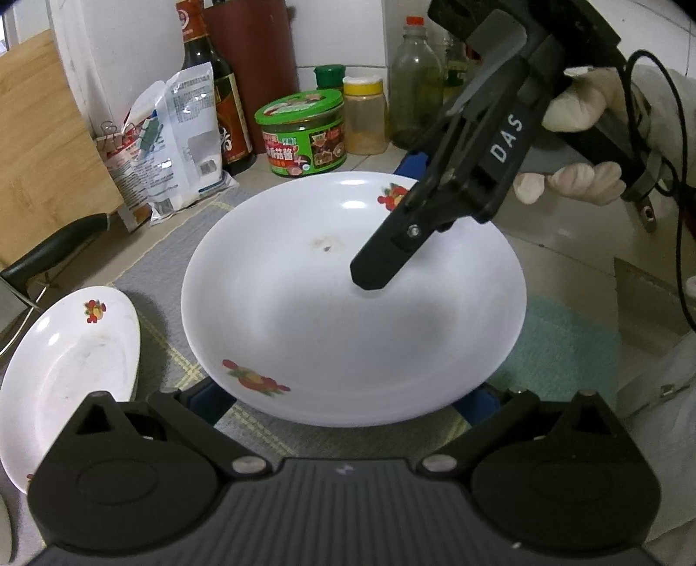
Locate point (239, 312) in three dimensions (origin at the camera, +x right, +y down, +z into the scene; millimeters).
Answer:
(-57, 10, 168)

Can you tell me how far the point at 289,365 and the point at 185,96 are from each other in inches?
12.19

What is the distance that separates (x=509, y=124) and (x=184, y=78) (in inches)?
13.04

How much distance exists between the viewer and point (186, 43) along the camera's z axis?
9.87 inches

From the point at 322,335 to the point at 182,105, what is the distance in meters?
0.298

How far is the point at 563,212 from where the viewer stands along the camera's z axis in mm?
275

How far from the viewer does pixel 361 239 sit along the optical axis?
21.6 cm

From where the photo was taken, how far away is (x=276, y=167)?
13.74 inches

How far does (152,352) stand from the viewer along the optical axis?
0.205 m

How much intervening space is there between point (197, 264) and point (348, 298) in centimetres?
8.8

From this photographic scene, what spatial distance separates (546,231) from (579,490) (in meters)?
0.274

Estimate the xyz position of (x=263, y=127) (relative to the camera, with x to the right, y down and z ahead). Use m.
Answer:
(-0.090, -0.181, 0.312)

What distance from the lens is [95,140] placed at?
10.16 inches

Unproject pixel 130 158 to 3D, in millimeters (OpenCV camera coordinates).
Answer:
(-240, -150, 279)

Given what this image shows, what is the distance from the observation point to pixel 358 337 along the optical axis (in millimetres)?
165

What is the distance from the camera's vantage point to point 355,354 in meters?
0.156

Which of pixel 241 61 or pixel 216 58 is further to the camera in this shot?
pixel 241 61

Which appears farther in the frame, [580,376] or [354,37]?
[354,37]

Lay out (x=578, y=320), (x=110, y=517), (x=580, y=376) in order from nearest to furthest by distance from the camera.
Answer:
(x=110, y=517) < (x=580, y=376) < (x=578, y=320)

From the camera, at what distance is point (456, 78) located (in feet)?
1.133

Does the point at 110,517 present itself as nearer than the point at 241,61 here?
Yes

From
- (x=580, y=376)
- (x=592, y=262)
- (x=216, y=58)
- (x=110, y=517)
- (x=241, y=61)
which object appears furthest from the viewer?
(x=241, y=61)

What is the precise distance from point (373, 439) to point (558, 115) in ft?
0.638
